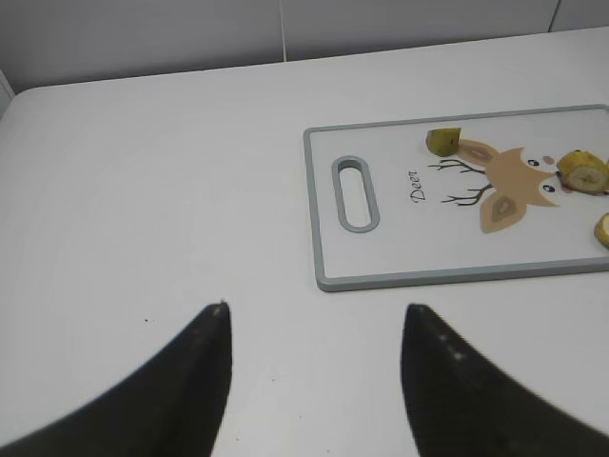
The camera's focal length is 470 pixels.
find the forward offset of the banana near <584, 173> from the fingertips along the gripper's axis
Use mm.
340 millimetres
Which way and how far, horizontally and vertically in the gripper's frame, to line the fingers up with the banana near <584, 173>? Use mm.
263 millimetres to the right and 49 millimetres down
